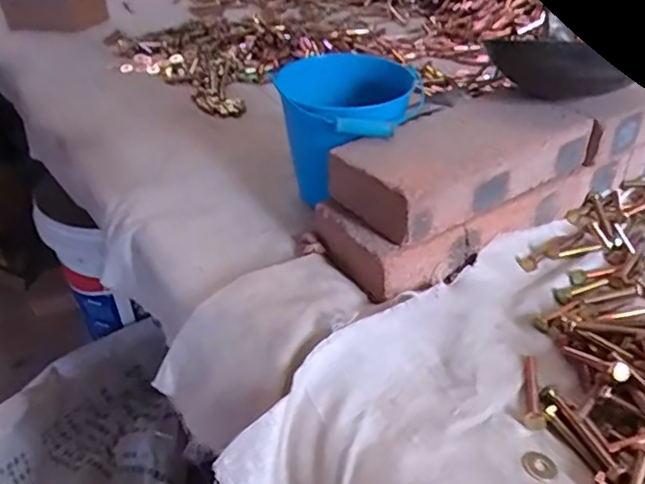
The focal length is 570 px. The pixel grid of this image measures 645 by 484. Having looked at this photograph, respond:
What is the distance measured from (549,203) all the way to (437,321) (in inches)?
7.26

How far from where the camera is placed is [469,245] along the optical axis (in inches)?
19.96

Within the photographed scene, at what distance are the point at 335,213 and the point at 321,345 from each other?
0.467 ft

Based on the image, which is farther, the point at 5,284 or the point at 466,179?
the point at 5,284

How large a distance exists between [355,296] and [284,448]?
5.59 inches

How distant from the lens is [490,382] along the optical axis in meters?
0.411

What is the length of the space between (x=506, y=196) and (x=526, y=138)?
2.14 inches

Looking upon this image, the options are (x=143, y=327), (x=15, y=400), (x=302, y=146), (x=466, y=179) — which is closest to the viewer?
(x=466, y=179)

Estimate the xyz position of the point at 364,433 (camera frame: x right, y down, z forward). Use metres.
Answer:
(0.029, 0.133, 0.394)

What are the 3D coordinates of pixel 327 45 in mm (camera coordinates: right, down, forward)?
(8, -312, 900)

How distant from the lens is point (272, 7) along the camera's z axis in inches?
45.07

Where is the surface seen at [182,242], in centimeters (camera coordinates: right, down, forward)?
(-13.4, 0.0, 54.4)

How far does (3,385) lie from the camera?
42.12 inches

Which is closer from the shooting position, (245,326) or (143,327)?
(245,326)

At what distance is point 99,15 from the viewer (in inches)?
43.89

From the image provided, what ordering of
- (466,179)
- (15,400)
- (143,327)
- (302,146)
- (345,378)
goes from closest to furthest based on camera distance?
(345,378)
(466,179)
(302,146)
(15,400)
(143,327)

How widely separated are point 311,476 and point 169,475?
1.793ft

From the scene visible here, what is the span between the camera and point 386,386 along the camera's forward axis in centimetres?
41.6

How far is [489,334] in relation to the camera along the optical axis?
0.455 m

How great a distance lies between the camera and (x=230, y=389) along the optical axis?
0.433 meters

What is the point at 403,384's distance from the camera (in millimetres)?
418

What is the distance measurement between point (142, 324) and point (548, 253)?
73.1 centimetres

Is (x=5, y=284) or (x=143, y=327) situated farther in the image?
(x=5, y=284)
